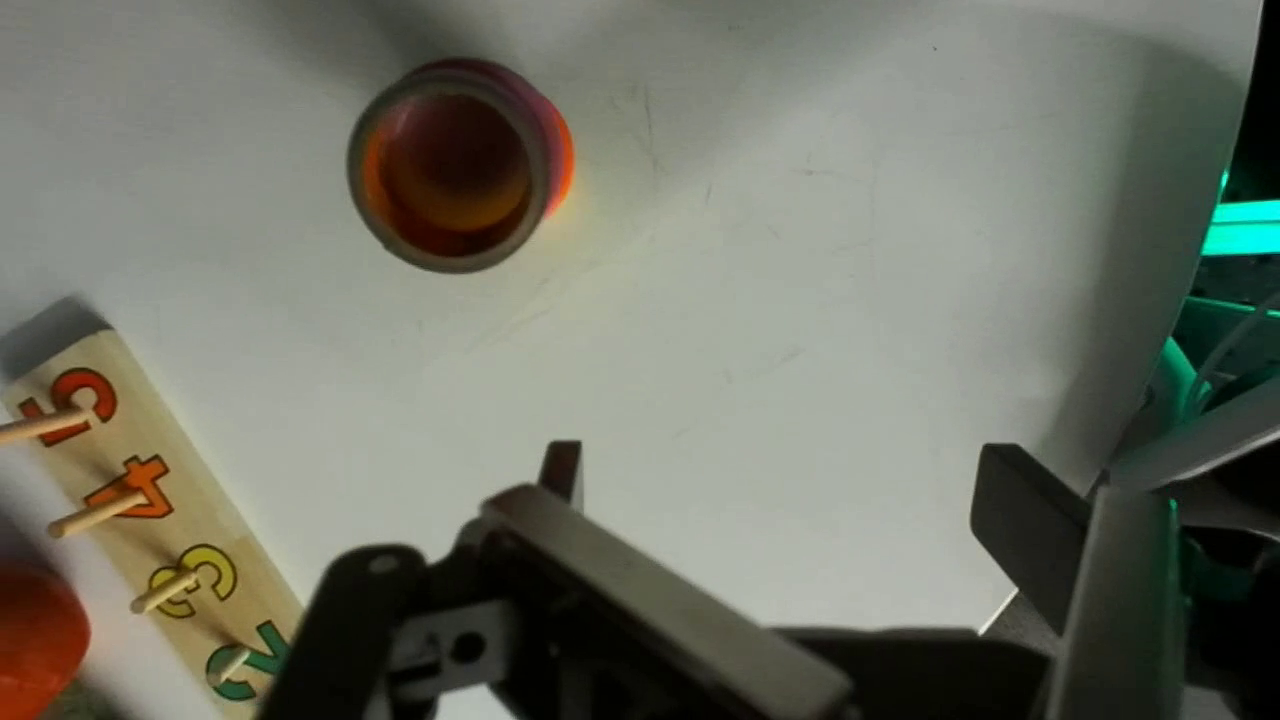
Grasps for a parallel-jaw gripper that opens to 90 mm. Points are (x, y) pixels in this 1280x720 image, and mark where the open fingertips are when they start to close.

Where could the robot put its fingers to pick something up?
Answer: [[434, 303], [516, 52]]

